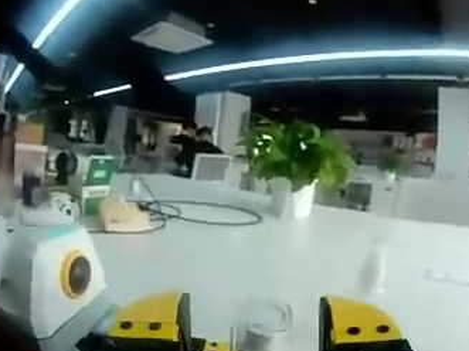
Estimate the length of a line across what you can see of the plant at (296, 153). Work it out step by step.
Physical size ≈ 21.2 cm
Edges: (296, 121), (296, 190)
Size in pixels = 190 - 121 = 69 px
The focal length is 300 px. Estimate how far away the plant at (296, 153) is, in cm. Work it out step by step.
Depth = focal length * physical size / size in pixels = 300 * 21.2 / 69 = 92.2 cm
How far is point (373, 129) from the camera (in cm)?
502.8
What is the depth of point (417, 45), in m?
3.320
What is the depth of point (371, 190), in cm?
303.0
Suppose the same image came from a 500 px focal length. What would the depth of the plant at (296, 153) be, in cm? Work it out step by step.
Depth = focal length * physical size / size in pixels = 500 * 21.2 / 69 = 153.6 cm
